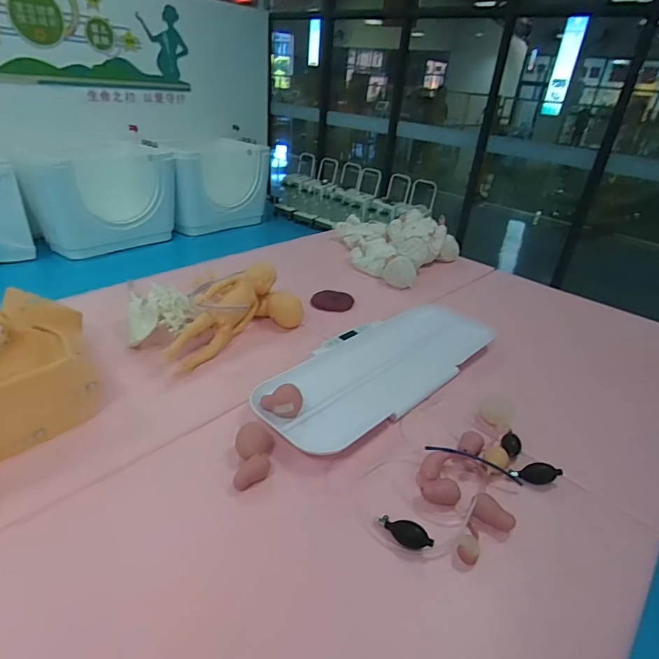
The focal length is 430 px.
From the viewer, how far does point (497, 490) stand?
0.846 metres

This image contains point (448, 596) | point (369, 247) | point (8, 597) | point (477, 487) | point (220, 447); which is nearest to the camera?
point (8, 597)

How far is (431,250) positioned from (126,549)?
4.760 feet

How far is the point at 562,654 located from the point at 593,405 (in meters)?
0.497

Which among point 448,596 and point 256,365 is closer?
point 448,596

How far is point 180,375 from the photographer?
108.2 centimetres

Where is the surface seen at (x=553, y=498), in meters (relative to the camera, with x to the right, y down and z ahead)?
(0.432, 0.327, 0.840)

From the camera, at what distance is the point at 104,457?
0.846 m

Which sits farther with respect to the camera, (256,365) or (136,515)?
(256,365)

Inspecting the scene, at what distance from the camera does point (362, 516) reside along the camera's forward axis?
0.770 m

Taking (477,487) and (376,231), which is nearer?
(477,487)

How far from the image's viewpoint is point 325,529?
751 millimetres

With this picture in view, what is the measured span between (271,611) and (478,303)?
120.8 cm

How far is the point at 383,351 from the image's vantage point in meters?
1.163

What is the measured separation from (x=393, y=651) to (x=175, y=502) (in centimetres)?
41.6

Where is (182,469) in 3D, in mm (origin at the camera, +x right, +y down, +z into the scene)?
(-283, 271, 839)

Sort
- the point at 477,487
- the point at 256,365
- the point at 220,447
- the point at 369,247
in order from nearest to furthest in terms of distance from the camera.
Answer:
the point at 477,487
the point at 220,447
the point at 256,365
the point at 369,247

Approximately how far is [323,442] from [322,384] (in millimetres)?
163

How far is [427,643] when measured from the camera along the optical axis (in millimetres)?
663

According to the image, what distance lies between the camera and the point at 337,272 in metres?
1.697

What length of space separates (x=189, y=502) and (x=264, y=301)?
672 millimetres

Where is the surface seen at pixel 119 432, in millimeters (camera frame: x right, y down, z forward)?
(-432, 212, 893)

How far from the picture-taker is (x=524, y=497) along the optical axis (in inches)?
32.91
